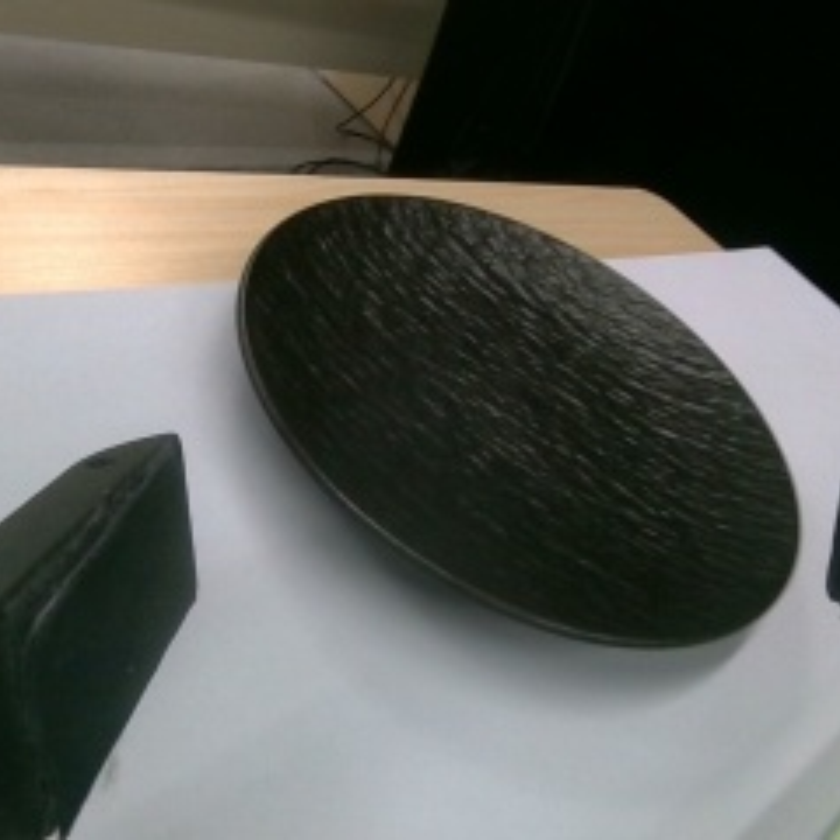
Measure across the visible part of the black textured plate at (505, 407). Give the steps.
Physical size ≈ 19.8 cm
Edges: (257, 254), (783, 583)
Apparent size = √((783 - 257)² + (583 - 254)²) = 620 px
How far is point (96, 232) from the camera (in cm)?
29.3
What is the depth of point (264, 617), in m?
0.184
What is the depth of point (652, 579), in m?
0.226
